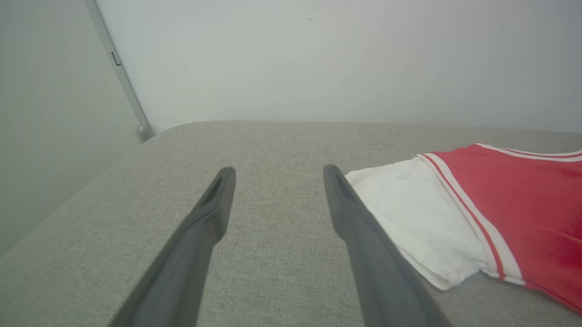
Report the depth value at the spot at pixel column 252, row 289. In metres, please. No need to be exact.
Approximately 0.17 metres
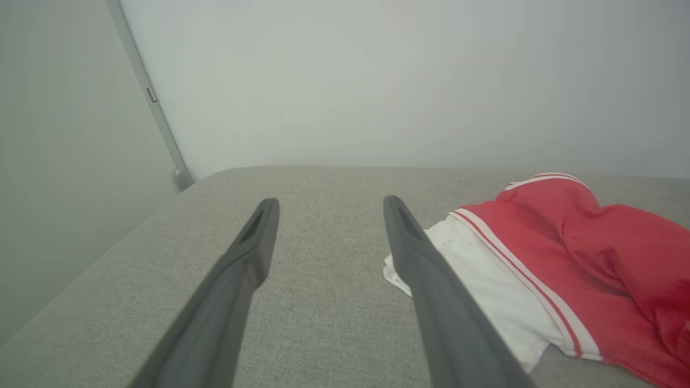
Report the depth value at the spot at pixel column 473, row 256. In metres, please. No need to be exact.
Approximately 0.24 metres
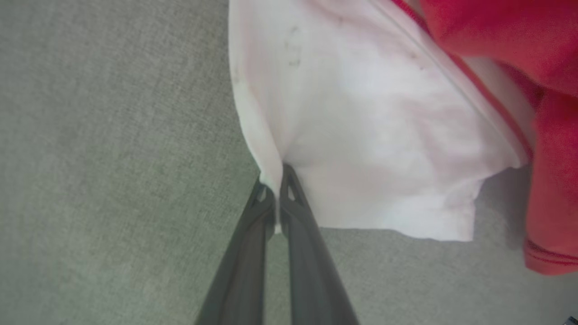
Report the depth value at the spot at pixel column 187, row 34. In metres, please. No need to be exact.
Approximately 0.08 metres
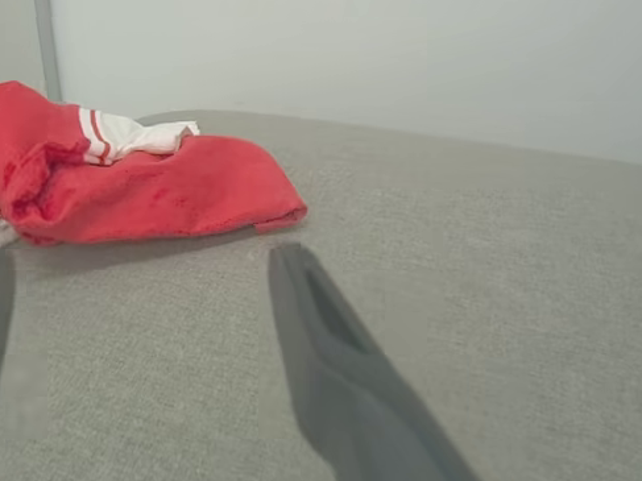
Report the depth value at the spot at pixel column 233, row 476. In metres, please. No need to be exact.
Approximately 0.25 metres
